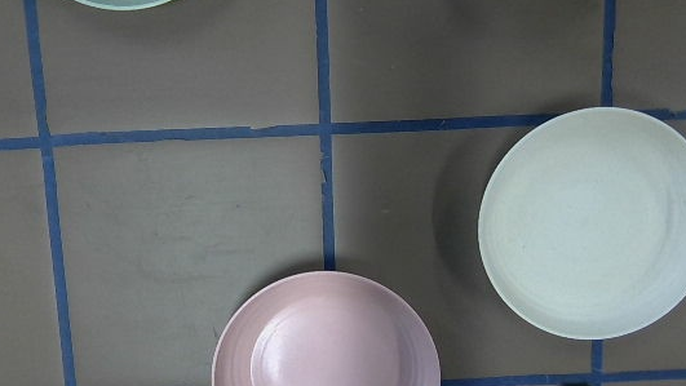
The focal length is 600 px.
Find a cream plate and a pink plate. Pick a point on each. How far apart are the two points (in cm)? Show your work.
Cream plate: pixel (596, 227), depth ~ 52.4 cm
Pink plate: pixel (326, 365), depth ~ 55.0 cm
Gap across the image ~ 27.0 cm
Depth gap = 55.0 - 52.4 = 2.6 cm
Total distance = sqrt(gap across the image**2 + depth gap**2) = sqrt(27.0**2 + 2.6**2) = 27.1 cm
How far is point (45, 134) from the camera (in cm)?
51.8
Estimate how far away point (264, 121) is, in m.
0.52
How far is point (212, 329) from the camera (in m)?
0.55
